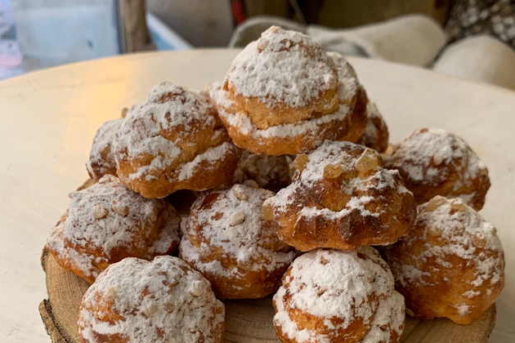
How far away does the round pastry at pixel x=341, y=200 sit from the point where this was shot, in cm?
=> 38 cm
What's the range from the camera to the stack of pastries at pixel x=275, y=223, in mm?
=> 393 mm
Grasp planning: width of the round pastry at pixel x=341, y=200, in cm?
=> 6 cm
